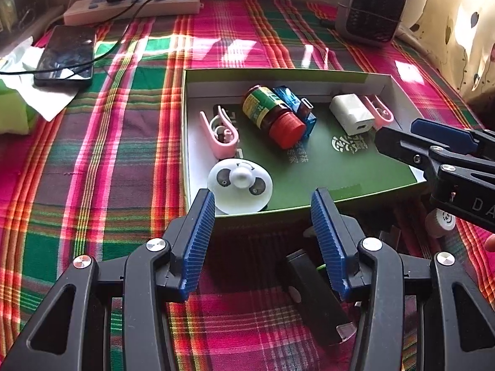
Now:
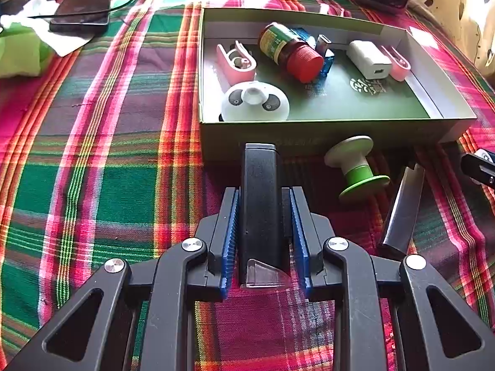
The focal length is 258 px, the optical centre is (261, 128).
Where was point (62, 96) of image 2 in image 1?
[53, 161]
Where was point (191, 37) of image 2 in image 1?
[174, 96]
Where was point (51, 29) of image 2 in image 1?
[35, 84]
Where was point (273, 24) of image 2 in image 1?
[256, 87]
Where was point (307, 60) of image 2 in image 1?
[290, 129]
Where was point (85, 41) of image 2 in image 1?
[70, 98]
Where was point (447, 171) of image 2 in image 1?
[424, 225]
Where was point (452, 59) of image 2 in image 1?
[437, 93]
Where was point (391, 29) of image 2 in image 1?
[375, 77]
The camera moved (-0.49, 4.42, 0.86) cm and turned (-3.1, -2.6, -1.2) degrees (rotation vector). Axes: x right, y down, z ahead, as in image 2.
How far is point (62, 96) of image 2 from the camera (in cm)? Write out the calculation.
In image 1: (53, 161)
Lens distortion: too large to triangulate
Estimated depth ≈ 17.4 cm
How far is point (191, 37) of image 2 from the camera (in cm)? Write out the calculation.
In image 1: (174, 96)
Lens distortion: too large to triangulate
Estimated depth ≈ 24.4 cm
